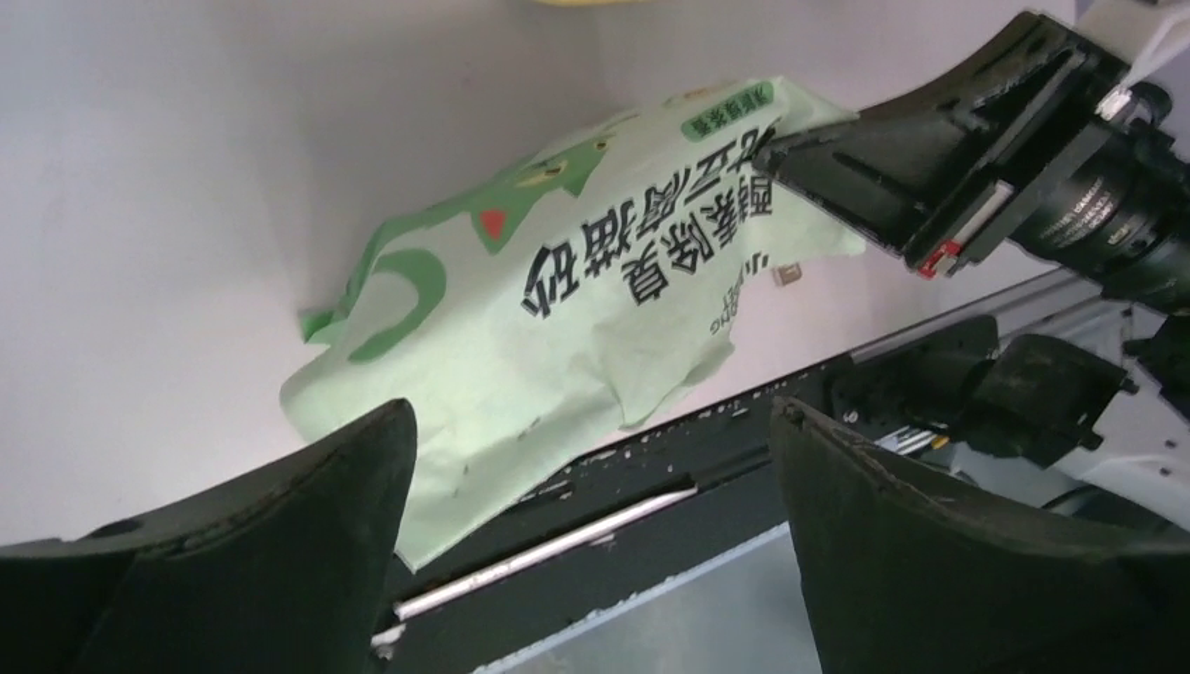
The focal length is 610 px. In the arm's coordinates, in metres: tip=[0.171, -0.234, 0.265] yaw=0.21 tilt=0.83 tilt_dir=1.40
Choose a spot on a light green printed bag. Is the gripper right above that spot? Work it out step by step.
Light green printed bag: pixel (535, 312)
Spot straight below the gripper: (510, 362)
Error right in the image ~ 0.011 m
Error up in the image ~ 0.018 m
Image right, in the arm's axes = (cos(yaw), sin(yaw)) = (cos(0.21), sin(0.21)) = (0.978, 0.208)
Image up, in the arm's axes = (-sin(yaw), cos(yaw)) = (-0.208, 0.978)
Move = error right * image right + error up * image up = 0.011 * (0.978, 0.208) + 0.018 * (-0.208, 0.978) = (0.007, 0.020) m
Goal = tip + move = (0.171, -0.234) + (0.007, 0.020) = (0.178, -0.214) m
Length of the move = sqrt(0.007**2 + 0.020**2) = 0.021 m
Lined up (within 0.02 m)? 0.021 >= 0.02, so no
